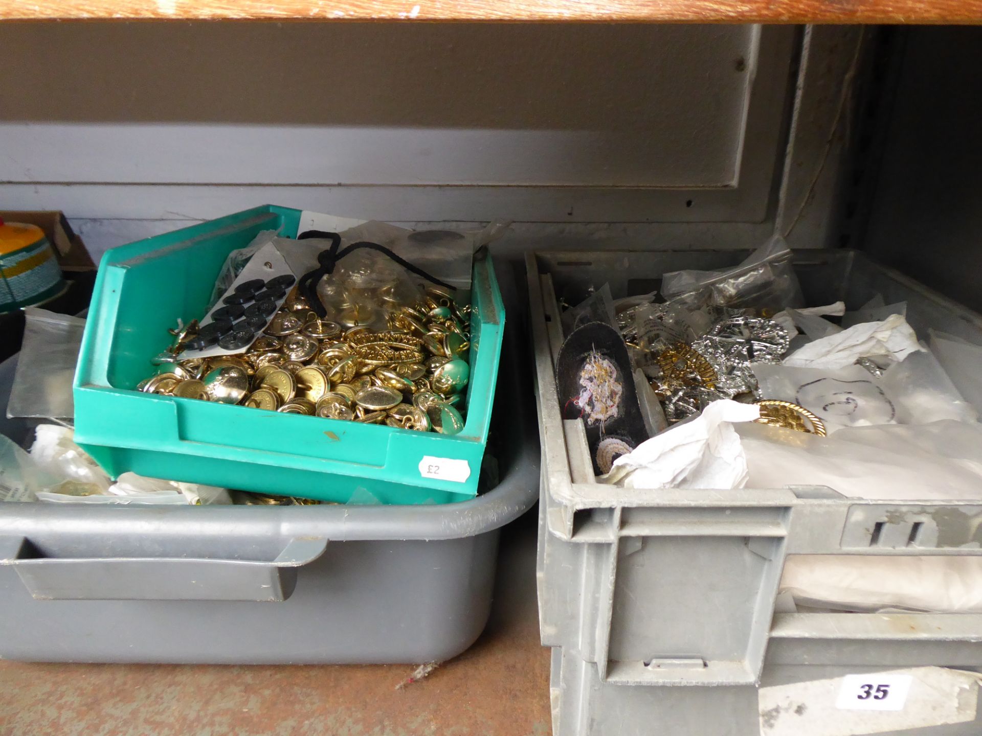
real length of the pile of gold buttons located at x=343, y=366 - 8 inches.
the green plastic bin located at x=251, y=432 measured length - 9 inches.
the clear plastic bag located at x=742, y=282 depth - 21 inches.
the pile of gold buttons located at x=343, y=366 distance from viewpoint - 17 inches.
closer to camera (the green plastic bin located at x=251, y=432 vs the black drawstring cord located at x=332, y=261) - The green plastic bin.
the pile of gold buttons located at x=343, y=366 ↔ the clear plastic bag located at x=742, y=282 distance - 12 inches.
